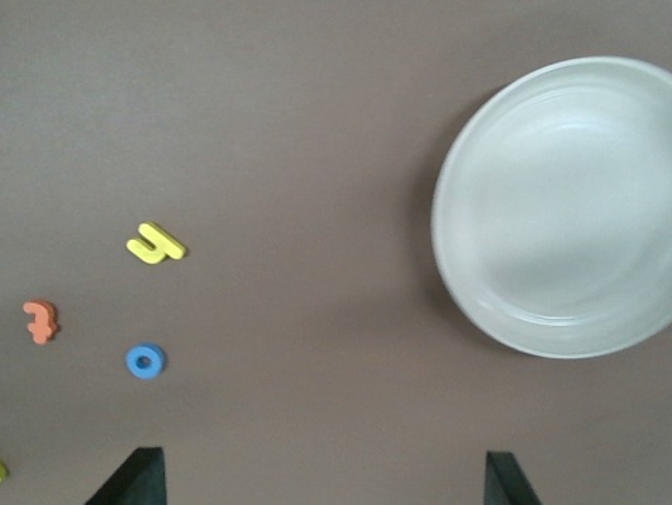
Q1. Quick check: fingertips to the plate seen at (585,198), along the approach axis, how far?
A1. ~21.8 centimetres.

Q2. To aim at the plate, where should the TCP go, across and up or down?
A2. Right by 16.3 centimetres / up by 8.0 centimetres.

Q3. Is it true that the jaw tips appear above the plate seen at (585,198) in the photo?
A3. No.

